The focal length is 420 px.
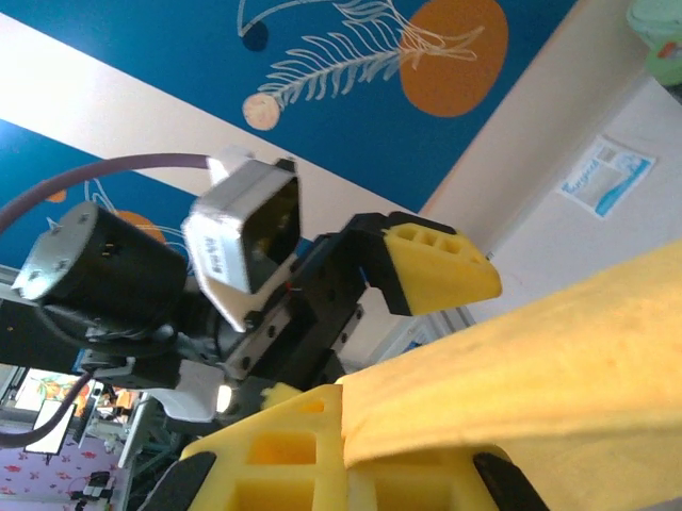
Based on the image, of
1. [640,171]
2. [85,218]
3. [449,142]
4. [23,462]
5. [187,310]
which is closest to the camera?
[85,218]

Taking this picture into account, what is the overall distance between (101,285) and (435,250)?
16.4 cm

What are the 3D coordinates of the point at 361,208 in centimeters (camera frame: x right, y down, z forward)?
(3.7, -7.7, 68.4)

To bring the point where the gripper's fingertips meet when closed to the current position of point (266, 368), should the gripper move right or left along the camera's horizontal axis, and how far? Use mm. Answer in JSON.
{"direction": "left", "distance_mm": 35}

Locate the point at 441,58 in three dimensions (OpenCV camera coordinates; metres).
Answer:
(0.140, -0.269, 0.567)

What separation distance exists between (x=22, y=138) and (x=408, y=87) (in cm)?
51.7

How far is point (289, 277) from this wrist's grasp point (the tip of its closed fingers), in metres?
0.129

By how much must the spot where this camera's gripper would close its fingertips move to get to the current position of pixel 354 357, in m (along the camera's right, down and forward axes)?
(0.031, 0.183, 0.797)

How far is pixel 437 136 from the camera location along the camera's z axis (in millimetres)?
632

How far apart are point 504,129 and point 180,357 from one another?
0.582 metres

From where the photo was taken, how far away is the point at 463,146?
0.649 meters

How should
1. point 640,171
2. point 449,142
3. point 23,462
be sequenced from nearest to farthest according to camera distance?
point 640,171, point 449,142, point 23,462

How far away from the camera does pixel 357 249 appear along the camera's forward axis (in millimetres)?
239

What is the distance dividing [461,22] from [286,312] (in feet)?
1.677

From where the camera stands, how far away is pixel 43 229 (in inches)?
24.07

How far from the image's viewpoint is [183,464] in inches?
2.40

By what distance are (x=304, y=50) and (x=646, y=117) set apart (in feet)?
1.523

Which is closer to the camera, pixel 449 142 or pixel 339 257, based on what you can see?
pixel 339 257

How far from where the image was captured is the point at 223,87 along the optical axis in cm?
54.4

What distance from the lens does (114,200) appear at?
1.989 feet

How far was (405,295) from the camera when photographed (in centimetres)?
24.2

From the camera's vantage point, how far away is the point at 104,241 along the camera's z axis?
0.653 feet

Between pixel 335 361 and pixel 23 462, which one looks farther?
pixel 23 462

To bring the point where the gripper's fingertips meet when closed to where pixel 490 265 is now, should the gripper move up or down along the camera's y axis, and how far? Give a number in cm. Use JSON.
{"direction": "up", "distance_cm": 2.9}

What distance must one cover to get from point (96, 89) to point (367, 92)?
0.348 meters

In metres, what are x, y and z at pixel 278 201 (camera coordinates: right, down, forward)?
(-0.024, -0.021, 0.166)

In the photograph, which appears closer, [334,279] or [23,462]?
[334,279]
